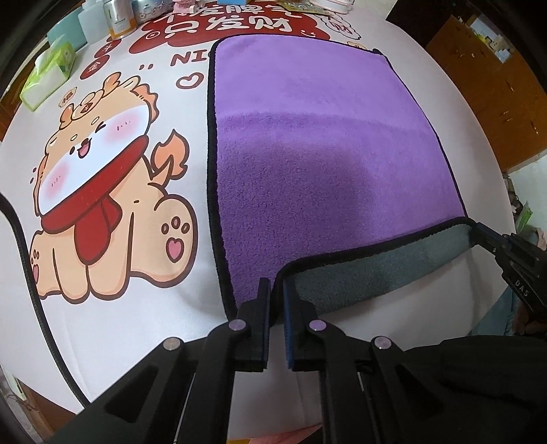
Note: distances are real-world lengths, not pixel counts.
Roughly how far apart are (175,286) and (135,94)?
204mm

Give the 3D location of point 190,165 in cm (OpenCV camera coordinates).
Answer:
(-6.3, -5.1, 14.9)

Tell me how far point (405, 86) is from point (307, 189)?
281mm

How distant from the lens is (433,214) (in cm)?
17.4

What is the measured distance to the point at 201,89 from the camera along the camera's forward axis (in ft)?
0.545

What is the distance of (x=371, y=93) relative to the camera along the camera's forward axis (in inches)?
7.78

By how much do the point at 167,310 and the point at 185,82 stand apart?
0.216 metres

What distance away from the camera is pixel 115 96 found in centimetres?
15.2

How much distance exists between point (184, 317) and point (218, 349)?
0.271ft

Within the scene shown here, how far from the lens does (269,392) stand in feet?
0.409

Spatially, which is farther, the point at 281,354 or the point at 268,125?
the point at 268,125

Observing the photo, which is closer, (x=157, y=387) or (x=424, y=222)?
(x=157, y=387)

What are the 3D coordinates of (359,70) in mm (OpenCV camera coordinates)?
(119, -221, 207)

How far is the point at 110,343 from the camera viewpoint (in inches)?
4.40

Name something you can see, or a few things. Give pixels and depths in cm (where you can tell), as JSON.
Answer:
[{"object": "grey underside", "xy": [376, 273], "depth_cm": 13.6}, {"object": "tablecloth", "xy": [102, 191], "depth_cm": 13.3}, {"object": "wooden cabinet", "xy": [496, 95]}, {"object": "purple towel", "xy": [324, 143], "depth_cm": 16.7}]

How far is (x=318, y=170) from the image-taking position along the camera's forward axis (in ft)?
0.525

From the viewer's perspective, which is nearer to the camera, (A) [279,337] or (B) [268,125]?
(A) [279,337]

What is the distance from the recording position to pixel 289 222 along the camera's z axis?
14.8 cm
